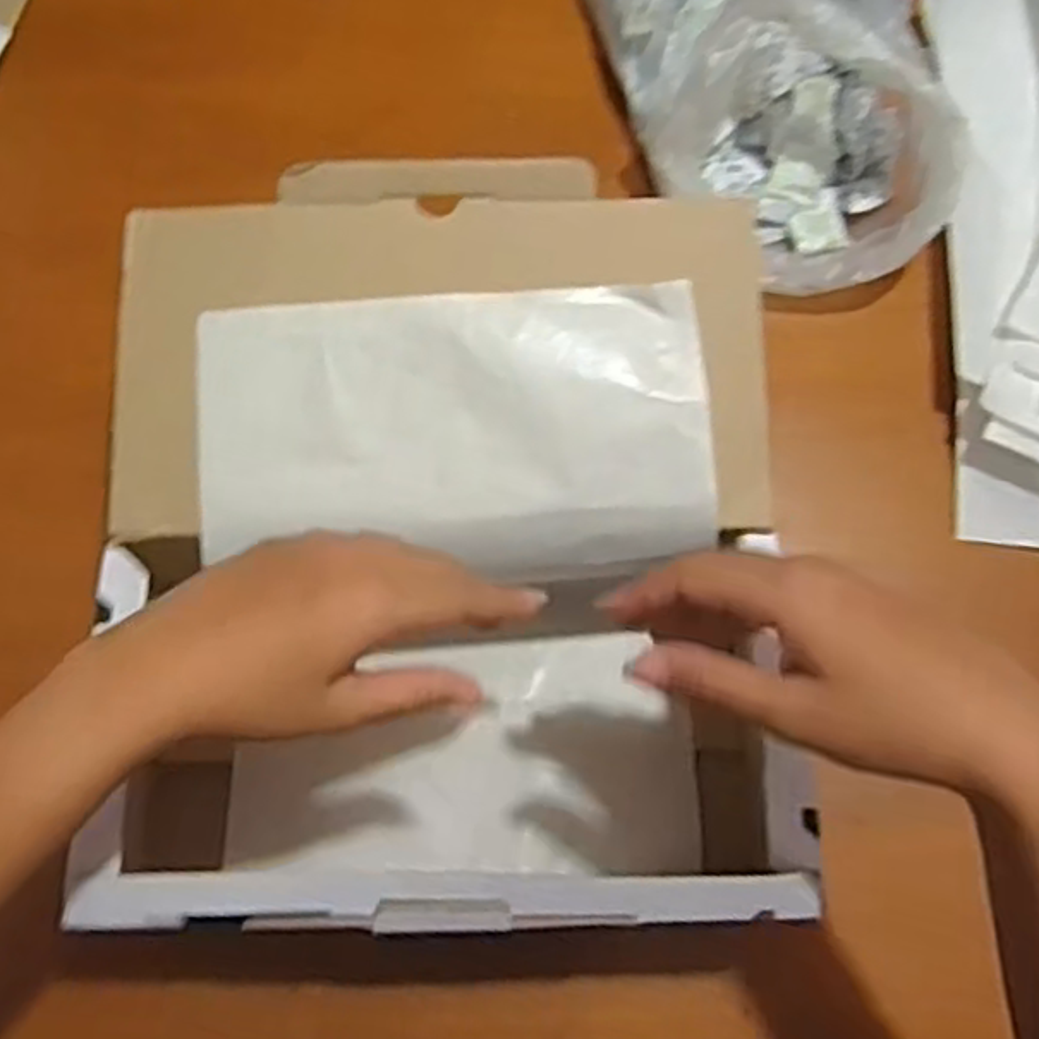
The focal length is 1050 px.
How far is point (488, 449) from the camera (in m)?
0.389
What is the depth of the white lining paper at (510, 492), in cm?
46.0
